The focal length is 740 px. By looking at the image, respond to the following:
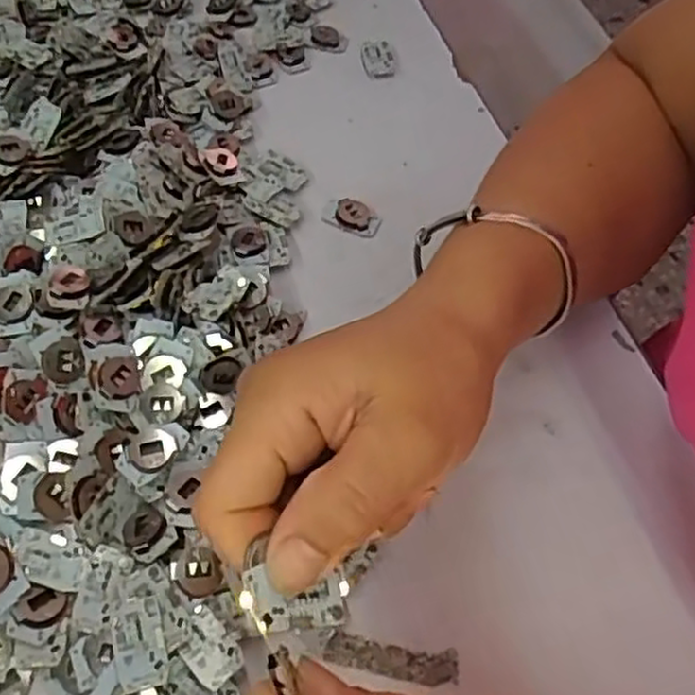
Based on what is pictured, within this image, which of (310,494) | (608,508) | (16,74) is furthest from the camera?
(16,74)

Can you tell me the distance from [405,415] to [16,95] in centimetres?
31.6

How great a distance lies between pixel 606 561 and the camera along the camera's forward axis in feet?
1.040

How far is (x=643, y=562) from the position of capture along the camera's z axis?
0.318m

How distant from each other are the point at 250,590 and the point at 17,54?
13.89 inches

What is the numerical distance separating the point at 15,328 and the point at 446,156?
0.811 ft

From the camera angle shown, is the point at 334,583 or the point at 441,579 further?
the point at 441,579

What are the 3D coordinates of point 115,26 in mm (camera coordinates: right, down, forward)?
(-142, -197, 424)

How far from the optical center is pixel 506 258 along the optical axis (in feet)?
0.927

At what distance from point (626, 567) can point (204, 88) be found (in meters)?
0.317

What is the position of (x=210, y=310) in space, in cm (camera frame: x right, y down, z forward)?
(-6.1, -1.7, 32.2)

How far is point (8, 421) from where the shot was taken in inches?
11.59

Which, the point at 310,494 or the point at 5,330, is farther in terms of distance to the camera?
the point at 5,330

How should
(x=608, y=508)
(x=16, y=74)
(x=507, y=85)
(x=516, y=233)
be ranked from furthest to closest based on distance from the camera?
1. (x=507, y=85)
2. (x=16, y=74)
3. (x=608, y=508)
4. (x=516, y=233)

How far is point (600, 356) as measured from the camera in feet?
1.204

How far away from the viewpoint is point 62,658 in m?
0.270

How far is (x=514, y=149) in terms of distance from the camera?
0.358 meters

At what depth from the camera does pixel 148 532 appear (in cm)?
28.8

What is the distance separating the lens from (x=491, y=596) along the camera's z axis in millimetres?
306

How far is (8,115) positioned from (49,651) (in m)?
0.282

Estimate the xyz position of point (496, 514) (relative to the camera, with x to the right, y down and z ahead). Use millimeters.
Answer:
(60, 68, 321)

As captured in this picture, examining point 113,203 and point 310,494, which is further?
point 113,203

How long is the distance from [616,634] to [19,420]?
0.250 metres
